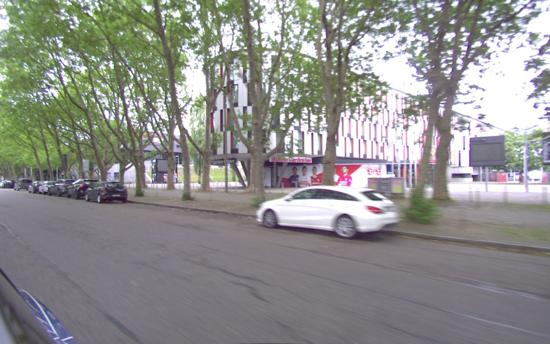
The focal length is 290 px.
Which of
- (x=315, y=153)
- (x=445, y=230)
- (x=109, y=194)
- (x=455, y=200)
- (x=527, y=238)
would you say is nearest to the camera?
(x=527, y=238)

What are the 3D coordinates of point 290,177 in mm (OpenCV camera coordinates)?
(3172, 969, 44935)

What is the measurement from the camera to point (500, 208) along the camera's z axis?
1274 centimetres

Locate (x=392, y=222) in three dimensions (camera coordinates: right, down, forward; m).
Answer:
(3.12, 1.29, 7.34)

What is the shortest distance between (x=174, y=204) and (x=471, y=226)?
15620 mm

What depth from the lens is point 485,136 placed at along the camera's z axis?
27.6m

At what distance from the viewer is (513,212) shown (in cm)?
1161

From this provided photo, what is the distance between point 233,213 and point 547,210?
13.5 meters

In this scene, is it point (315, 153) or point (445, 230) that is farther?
point (315, 153)

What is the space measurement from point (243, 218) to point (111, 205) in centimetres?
1254

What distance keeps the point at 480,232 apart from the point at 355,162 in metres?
33.3

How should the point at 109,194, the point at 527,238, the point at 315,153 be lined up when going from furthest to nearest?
the point at 315,153
the point at 109,194
the point at 527,238

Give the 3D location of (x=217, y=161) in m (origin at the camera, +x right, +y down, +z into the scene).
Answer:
(-7.67, -1.29, 40.92)

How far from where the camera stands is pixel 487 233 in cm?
782

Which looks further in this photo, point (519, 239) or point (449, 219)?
point (449, 219)

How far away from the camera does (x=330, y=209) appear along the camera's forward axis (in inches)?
311

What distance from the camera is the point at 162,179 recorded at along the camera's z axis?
75171 mm

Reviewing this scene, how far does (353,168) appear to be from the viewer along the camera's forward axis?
40869mm

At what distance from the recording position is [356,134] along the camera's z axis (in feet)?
155

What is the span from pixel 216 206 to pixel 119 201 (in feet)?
26.4

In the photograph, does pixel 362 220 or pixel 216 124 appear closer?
pixel 362 220

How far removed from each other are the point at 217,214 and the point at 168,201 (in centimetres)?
863

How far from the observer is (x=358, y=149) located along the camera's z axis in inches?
1843
